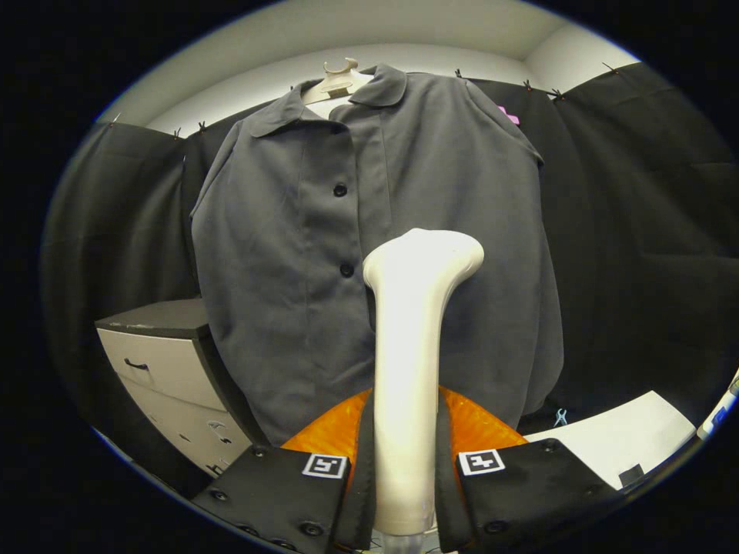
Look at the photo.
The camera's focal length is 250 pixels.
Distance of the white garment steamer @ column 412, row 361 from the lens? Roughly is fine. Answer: ~11 cm
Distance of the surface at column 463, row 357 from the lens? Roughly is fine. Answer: ~24 cm
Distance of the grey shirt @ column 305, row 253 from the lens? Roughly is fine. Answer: ~27 cm
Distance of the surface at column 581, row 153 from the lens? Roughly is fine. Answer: ~66 cm
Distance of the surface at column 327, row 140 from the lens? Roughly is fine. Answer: ~25 cm
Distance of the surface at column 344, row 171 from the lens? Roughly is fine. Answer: ~26 cm
